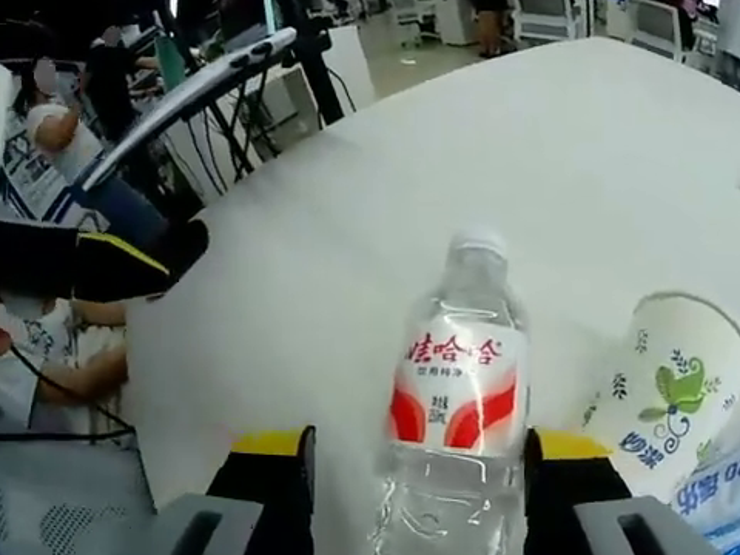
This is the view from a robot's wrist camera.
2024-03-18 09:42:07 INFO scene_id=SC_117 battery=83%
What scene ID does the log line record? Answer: The scene ID recorded is SC_117.
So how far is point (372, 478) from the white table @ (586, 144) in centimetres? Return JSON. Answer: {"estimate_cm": 33.1}
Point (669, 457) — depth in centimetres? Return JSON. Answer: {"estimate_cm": 5.8}
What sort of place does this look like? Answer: A busy indoor office or lab.
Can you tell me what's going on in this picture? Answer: A gripper with yellow-edged jaws is positioned around a clear bottle with a red and white label, with a patterned cup beside it and people in the background.
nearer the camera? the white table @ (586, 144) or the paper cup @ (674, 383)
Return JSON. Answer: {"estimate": "paper cup"}
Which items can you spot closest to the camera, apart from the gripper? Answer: A plastic bottle, a paper cup and a blue-and-white packet.
